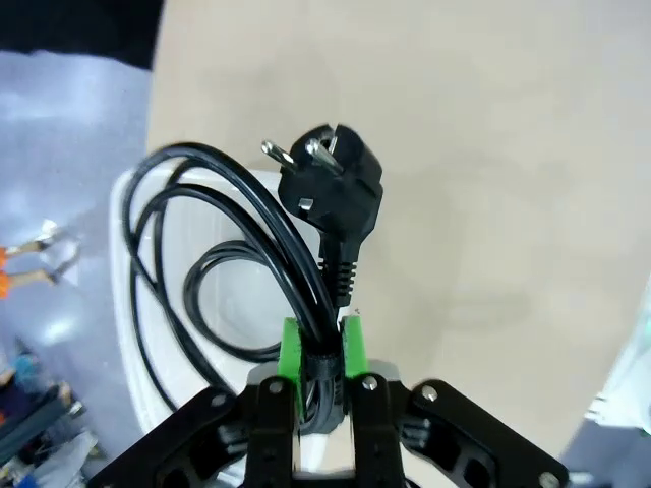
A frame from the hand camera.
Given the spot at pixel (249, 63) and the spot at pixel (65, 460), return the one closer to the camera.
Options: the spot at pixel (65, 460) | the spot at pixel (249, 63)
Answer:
the spot at pixel (249, 63)
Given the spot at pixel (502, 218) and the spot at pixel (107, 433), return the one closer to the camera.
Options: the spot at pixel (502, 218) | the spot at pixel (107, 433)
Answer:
the spot at pixel (502, 218)
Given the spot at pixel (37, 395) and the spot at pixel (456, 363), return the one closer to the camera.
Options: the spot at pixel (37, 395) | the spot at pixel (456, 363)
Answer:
the spot at pixel (456, 363)
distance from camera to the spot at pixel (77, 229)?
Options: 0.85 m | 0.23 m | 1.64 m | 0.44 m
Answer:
1.64 m
